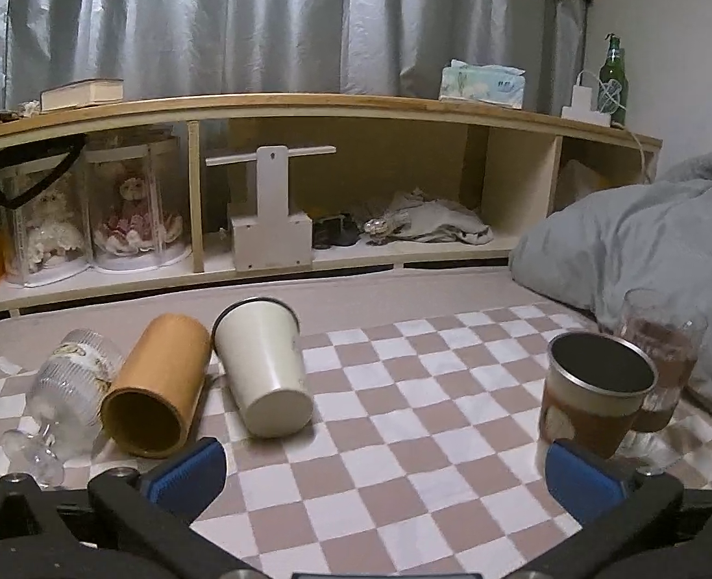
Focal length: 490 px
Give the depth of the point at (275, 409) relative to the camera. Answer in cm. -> 36.5 centimeters
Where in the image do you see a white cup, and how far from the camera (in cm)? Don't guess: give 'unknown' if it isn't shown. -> (263, 367), 37.6 centimeters
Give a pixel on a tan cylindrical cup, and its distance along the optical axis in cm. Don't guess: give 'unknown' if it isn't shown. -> (157, 383), 33.4 centimeters
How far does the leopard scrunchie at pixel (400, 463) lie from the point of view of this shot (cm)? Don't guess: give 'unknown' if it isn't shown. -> unknown
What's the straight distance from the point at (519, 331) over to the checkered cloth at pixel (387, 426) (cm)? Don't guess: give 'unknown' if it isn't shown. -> 23.8 centimeters
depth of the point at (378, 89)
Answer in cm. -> 106.0 centimeters
